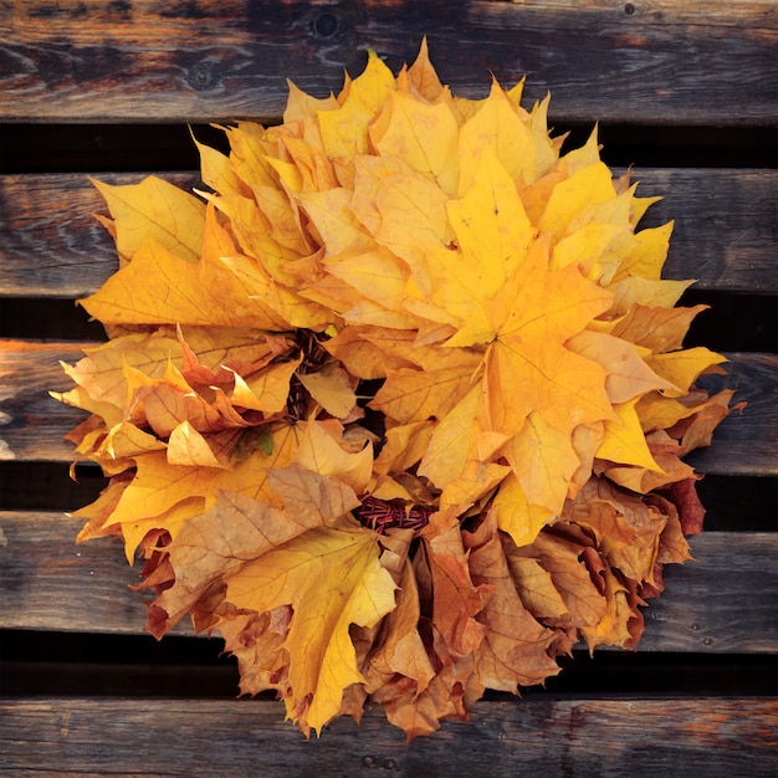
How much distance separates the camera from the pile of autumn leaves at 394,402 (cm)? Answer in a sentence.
The pile of autumn leaves at 394,402 lies at roughly 86.6cm from the camera.
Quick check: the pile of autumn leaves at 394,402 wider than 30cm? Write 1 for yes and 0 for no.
1
